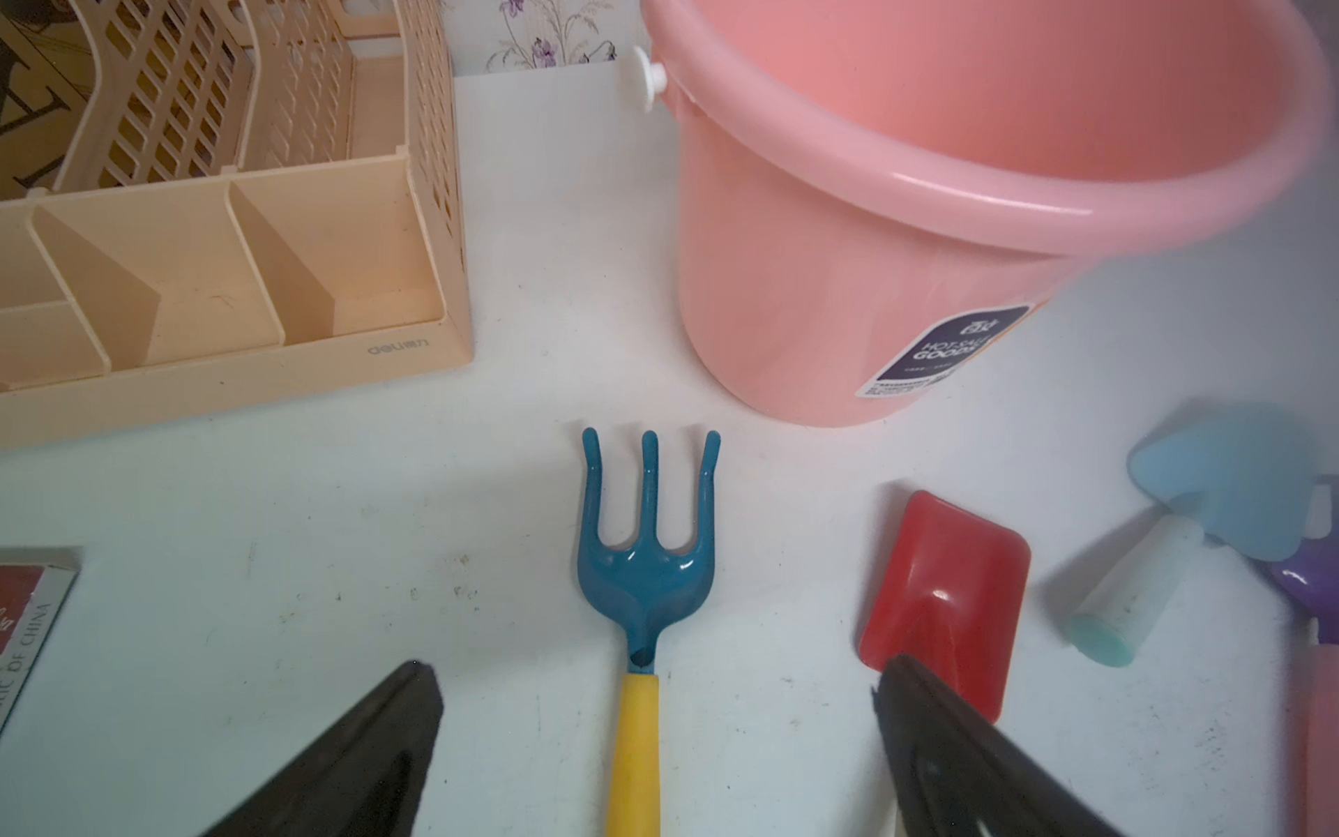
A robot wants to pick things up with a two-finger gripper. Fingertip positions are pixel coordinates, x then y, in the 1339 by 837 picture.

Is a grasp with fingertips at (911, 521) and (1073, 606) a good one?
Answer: No

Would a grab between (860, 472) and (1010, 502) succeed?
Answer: No

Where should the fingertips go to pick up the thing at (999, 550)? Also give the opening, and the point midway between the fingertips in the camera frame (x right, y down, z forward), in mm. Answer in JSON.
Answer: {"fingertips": [[861, 555], [1027, 631]], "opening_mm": 88, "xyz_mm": [148, 88, 247]}

